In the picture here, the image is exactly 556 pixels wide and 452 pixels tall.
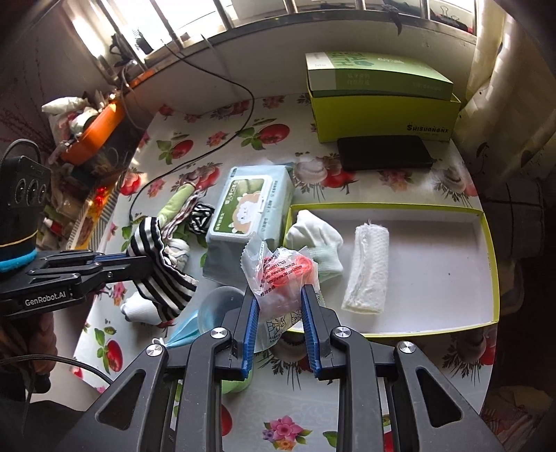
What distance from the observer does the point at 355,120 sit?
30.3 centimetres

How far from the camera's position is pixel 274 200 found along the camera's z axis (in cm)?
25.4

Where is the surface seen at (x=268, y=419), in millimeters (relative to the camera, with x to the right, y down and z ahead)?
(-11, 228, 195)

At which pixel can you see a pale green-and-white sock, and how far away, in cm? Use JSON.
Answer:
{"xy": [318, 243], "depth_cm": 23.2}

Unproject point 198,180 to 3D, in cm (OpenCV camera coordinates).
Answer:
(-16.0, -11.3, 40.1)

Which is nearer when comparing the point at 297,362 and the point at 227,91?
the point at 297,362

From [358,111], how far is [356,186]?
0.129 metres

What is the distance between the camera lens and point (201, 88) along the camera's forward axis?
0.443 meters

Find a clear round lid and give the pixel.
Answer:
(219,306)

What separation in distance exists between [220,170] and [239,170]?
12.1 centimetres

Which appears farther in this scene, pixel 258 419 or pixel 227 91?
pixel 227 91

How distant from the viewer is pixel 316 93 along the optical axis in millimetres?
268

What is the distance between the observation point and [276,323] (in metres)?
0.120

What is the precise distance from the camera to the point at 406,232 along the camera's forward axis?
0.246 m

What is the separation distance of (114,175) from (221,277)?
0.613 m

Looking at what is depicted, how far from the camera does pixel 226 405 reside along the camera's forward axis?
21.3 centimetres

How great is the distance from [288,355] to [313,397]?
63 mm

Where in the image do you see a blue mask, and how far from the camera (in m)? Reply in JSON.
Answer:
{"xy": [182, 330], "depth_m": 0.241}

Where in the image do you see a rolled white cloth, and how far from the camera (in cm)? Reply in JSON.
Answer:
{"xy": [367, 268], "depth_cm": 22.0}

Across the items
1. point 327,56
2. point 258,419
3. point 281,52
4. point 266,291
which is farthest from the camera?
point 281,52

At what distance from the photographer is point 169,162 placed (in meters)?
0.469
